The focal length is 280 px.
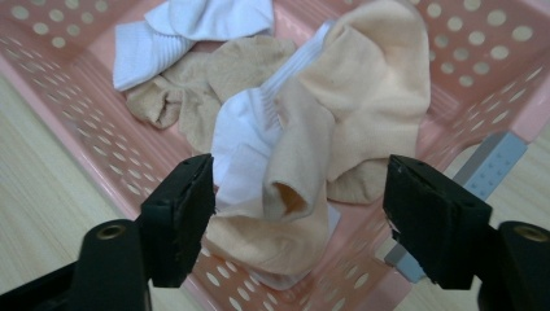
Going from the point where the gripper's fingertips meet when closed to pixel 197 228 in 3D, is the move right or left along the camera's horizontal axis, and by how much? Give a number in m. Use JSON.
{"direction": "left", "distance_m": 0.031}

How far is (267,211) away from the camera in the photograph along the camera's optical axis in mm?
114

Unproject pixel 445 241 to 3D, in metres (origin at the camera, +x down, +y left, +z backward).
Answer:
(0.020, -0.040, -0.066)

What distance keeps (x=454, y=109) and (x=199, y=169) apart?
7.88 inches

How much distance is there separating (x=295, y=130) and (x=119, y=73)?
165mm

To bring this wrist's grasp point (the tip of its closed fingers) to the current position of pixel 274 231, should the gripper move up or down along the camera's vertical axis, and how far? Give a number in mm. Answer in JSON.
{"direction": "down", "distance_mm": 36}

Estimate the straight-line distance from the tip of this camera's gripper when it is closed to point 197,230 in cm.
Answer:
4.6

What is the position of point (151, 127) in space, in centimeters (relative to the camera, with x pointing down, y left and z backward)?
(-2.2, 9.7, -22.2)

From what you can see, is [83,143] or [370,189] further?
[370,189]

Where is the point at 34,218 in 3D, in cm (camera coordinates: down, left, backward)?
(4.9, 18.4, -21.5)

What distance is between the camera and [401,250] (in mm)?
117

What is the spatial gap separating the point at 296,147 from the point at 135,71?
16.0 cm

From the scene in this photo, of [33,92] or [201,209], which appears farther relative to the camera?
[33,92]

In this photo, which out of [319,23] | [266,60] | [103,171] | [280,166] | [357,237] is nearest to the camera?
[280,166]

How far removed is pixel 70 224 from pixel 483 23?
11.97 inches

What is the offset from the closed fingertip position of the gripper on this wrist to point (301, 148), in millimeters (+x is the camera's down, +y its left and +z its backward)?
(-9, -3, -9)

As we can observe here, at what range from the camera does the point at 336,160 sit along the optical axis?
0.184 m

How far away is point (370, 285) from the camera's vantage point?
0.116 meters

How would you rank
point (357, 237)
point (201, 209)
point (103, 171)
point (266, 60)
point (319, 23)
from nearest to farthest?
point (201, 209)
point (103, 171)
point (357, 237)
point (266, 60)
point (319, 23)

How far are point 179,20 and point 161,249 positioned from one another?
0.655ft

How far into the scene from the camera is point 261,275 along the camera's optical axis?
0.567 ft

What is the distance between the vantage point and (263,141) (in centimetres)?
19.2

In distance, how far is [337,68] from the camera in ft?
0.594

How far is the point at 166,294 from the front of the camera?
19.4 cm

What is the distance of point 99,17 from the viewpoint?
0.235m

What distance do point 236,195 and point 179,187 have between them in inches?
4.51

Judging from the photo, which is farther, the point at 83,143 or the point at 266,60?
the point at 266,60
